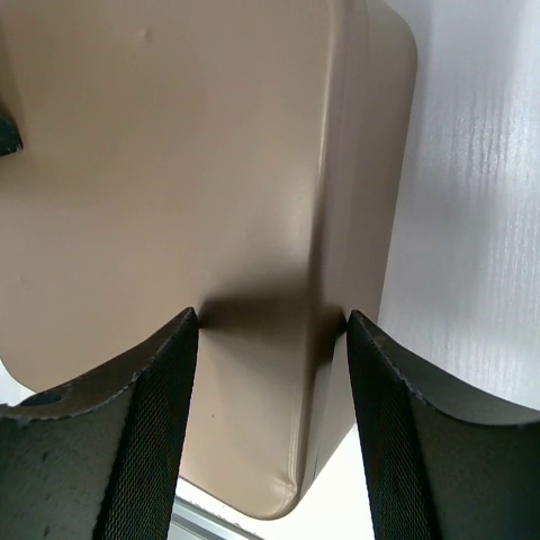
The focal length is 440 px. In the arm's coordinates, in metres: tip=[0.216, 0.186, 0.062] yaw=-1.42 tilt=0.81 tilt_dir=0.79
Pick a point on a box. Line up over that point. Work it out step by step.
Box: at (144, 169)
Going straight down, the gripper lands at: (272, 322)
Offset right in the picture ≈ -0.039 m
Offset up in the picture ≈ 0.050 m
Picture right, in the arm's axes = (cos(yaw), sin(yaw)) = (cos(-1.42), sin(-1.42)) = (0.150, -0.989)
Picture up, in the arm's axes = (-sin(yaw), cos(yaw)) = (0.989, 0.150)
Move = offset right × picture right + offset up × picture up = -0.039 × (0.150, -0.989) + 0.050 × (0.989, 0.150) = (0.044, 0.046) m
Target = tip + move = (0.216, 0.186) + (0.044, 0.046) = (0.260, 0.232) m
Distance to move = √(0.044² + 0.046²) = 0.064 m
Lined up to begin with (within 0.02 m)? 0.064 ≥ 0.02, so no
